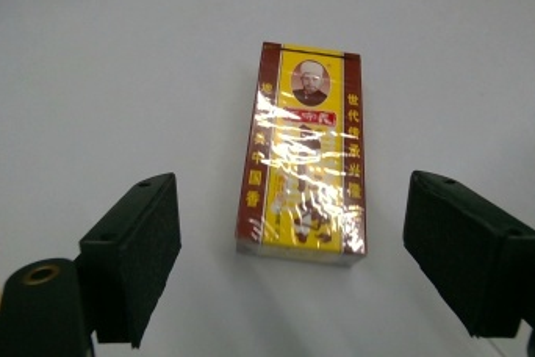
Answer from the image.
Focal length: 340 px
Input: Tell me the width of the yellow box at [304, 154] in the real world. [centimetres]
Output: Around 5.8 centimetres.
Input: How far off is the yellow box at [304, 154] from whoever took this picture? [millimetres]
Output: Around 167 millimetres.
